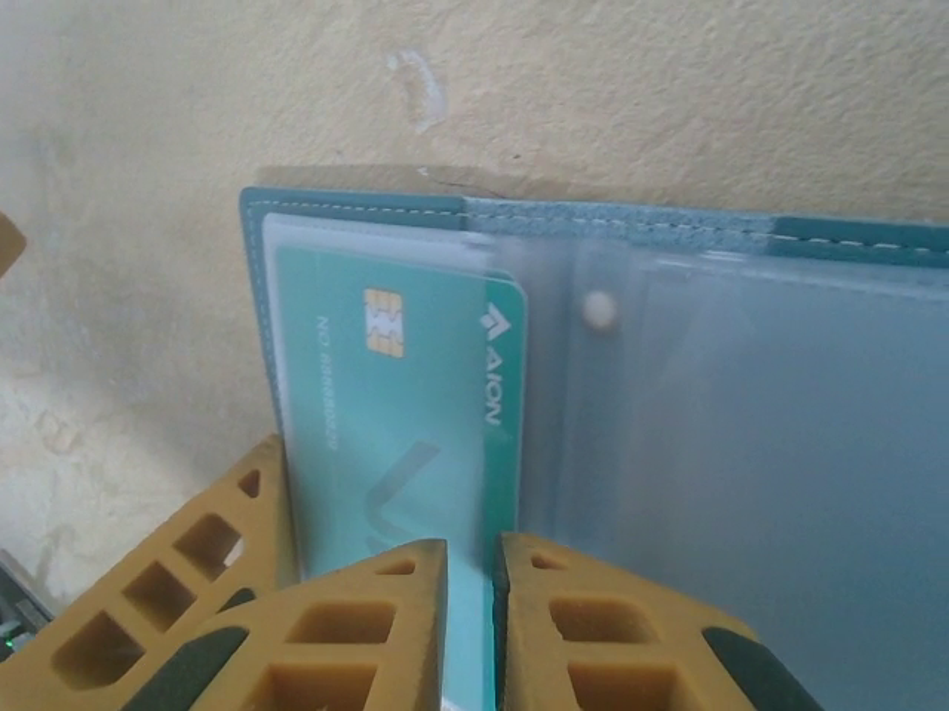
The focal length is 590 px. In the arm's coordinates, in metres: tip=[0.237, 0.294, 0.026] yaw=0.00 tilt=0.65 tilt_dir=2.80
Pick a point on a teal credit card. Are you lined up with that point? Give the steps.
Teal credit card: at (401, 415)
Spot straight below the gripper: (498, 542)
Offset right in the picture ≈ -0.019 m
Offset up in the picture ≈ 0.020 m
Picture right, in the arm's axes = (cos(yaw), sin(yaw)) = (cos(0.00), sin(0.00)) = (1.000, 0.000)
Picture up, in the arm's axes = (-sin(yaw), cos(yaw)) = (0.000, 1.000)
Move = offset right × picture right + offset up × picture up = -0.019 × (1.000, 0.000) + 0.020 × (0.000, 1.000) = (-0.019, 0.020) m
Target = tip + move = (0.237, 0.294) + (-0.019, 0.020) = (0.218, 0.314) m
Distance to move = √((-0.019)² + 0.020²) = 0.028 m
Lined up (within 0.02 m)? 0.028 ≥ 0.02, so no
